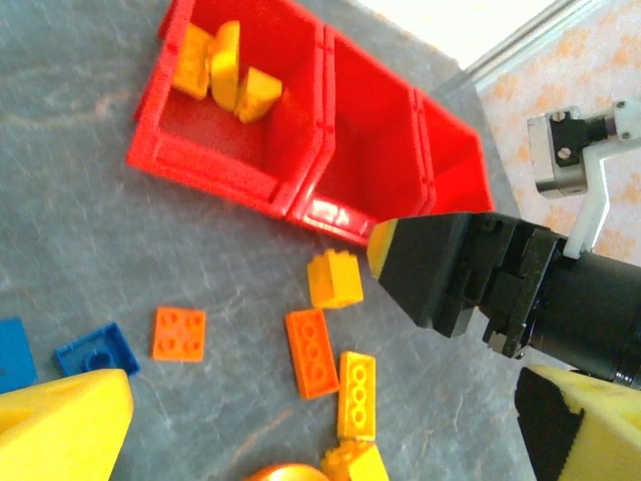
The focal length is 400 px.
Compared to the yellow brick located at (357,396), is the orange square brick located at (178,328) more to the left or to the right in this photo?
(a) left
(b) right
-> a
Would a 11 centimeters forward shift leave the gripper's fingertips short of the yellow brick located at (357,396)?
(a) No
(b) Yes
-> b
